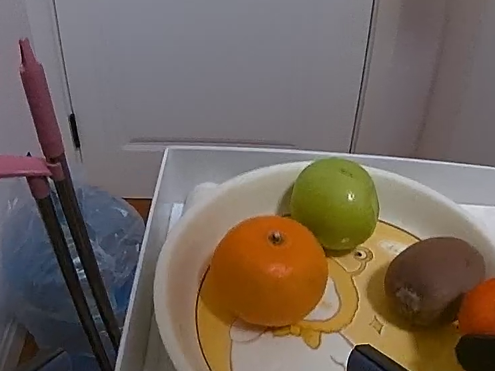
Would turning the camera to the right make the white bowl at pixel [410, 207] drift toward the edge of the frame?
no
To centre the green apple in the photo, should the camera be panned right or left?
right
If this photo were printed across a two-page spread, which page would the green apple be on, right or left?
right
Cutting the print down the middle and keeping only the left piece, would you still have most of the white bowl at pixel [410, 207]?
no
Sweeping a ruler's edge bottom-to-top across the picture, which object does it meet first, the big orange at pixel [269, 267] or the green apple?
the big orange
